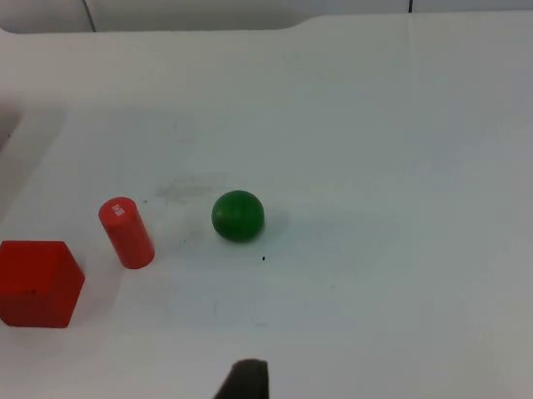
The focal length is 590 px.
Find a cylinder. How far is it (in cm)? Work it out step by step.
Pixel: (127, 233)
Edges: (111, 241), (144, 224)
Size in the image = sqrt((144 - 111)**2 + (241 - 224)**2) = 37 px
Physical size ~ 2.8 cm
Depth = focal length * physical size / size in the image = 590 * 2.8 / 37 = 44.6 cm
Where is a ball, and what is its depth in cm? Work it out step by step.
Pixel: (239, 215)
Edges: (211, 216), (264, 216)
Size in the image = 264 - 211 = 53 px
Physical size ~ 4.3 cm
Depth = focal length * physical size / size in the image = 590 * 4.3 / 53 = 47.9 cm
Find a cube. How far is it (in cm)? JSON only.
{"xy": [32, 285], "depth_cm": 42.7}
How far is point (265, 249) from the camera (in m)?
0.499
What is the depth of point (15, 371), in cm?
43.7
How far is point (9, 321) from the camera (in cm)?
45.4
